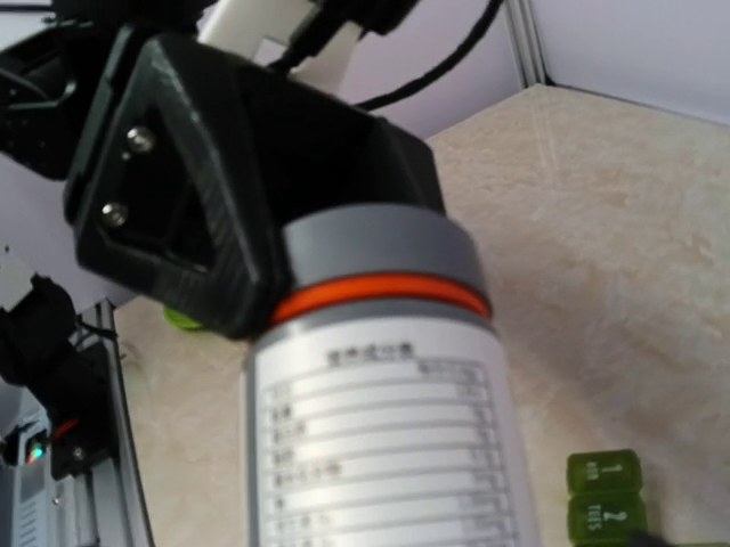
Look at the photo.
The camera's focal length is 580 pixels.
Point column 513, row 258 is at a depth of 20.9 inches.
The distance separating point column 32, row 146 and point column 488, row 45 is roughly 30.7 inches.
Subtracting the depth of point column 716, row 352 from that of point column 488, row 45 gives 20.1 inches.
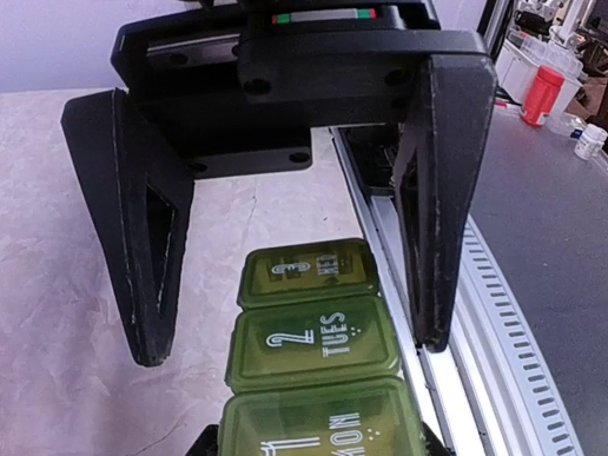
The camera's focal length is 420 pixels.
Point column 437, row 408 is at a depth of 10.3 inches.
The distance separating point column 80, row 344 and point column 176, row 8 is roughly 19.7 inches.
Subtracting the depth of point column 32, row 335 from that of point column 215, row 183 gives 6.1 inches.
